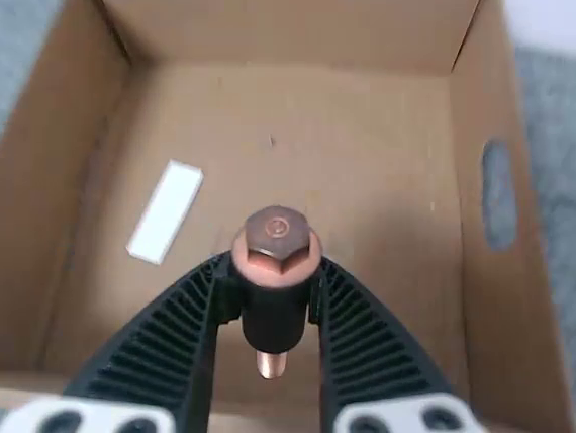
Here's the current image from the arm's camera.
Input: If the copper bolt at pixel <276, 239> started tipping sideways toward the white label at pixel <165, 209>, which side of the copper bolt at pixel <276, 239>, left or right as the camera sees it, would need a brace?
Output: Left.
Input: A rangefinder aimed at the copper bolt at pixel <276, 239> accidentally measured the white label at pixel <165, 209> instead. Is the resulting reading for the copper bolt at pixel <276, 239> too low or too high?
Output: Too high.
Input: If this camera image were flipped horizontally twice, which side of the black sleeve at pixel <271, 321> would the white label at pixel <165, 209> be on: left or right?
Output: Left.
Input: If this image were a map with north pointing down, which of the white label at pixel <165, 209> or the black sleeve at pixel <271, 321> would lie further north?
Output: The black sleeve.
